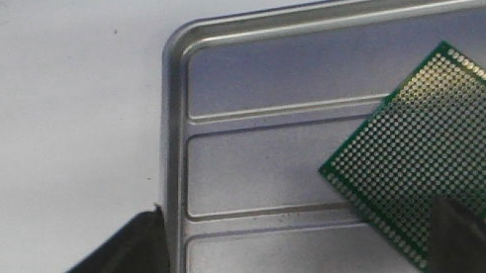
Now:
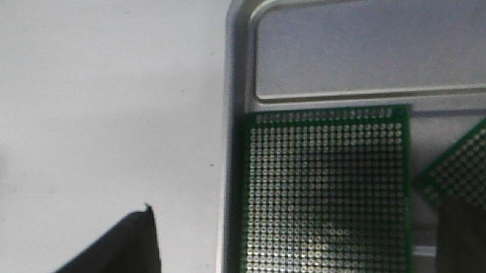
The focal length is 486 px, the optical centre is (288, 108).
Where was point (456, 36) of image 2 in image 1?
[342, 63]
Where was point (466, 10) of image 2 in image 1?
[348, 45]
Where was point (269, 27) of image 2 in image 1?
[198, 63]
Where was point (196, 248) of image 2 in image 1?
hidden
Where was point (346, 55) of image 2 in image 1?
[262, 81]
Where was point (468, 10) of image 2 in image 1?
[349, 45]
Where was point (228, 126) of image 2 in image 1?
[164, 142]
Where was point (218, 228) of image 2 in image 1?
hidden
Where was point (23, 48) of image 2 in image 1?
out of view
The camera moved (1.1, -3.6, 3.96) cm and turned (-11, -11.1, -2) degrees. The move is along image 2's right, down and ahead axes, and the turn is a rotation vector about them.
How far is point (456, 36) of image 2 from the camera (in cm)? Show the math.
Match in image 1: (342, 63)
Lens distortion: small
With the camera's turn undone = (342, 63) rotated by (11, 11.1, 2) degrees = (448, -35)
Disparity in y = -35 - 36 = -71 px
Pixels from centre = -35 - 108 = -143 px
Depth = (focal length × move down - pixels from centre × move ahead) / disparity = (486 × (-3.6) - (-143) × 3.96) / (-71) = (-1749.6 - (-566.28)) / (-71) = -1183.32 / (-71) = 16.7 cm
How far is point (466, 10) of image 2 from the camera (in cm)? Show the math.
Match in image 1: (348, 45)
Lens distortion: small
With the camera's turn undone = (348, 45) rotated by (11, 11.1, 2) degrees = (457, -55)
Disparity in y = -55 - 10 = -65 px
Pixels from centre = -55 - 108 = -163 px
Depth = (focal length × move down - pixels from centre × move ahead) / disparity = (486 × (-3.6) - (-163) × 3.96) / (-65) = (-1749.6 - (-645.48)) / (-65) = -1104.12 / (-65) = 17.0 cm
